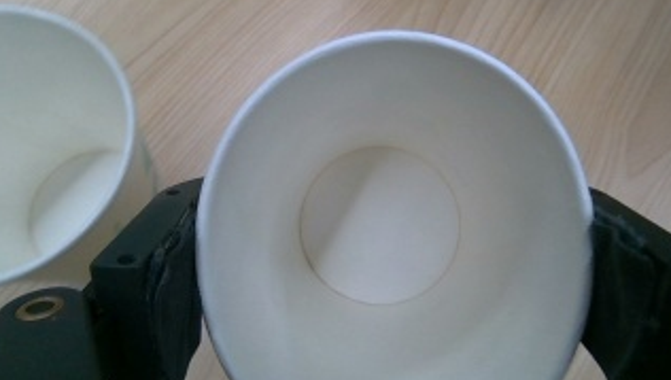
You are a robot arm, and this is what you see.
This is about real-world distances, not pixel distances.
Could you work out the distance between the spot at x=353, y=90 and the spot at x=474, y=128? 2.7 cm
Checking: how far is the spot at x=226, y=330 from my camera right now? 8.2 cm
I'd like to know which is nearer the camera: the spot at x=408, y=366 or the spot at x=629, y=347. the spot at x=629, y=347
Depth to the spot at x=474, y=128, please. 10.0 cm
